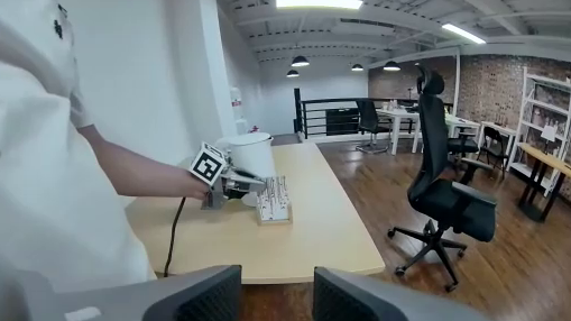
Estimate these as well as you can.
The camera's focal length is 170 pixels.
Determine whether the card @ (276, 198) is narrower than 15 centimetres.
(a) No (b) Yes
b
Measure the card @ (276, 198) to the table @ (309, 236), straight line.
(a) 8.2 centimetres (b) 21.6 centimetres (c) 35.2 centimetres (d) 13.3 centimetres
d
Roughly how long would you say the card @ (276, 198) is?
(a) 62.7 centimetres (b) 37.0 centimetres (c) 12.9 centimetres (d) 21.9 centimetres
c
Looking at this photo, what's the depth of the card @ (276, 198)?
(a) 22.6 centimetres (b) 46.0 centimetres
b
Depth estimate for the table @ (309, 236), please.
(a) 42.3 centimetres (b) 23.9 centimetres
a
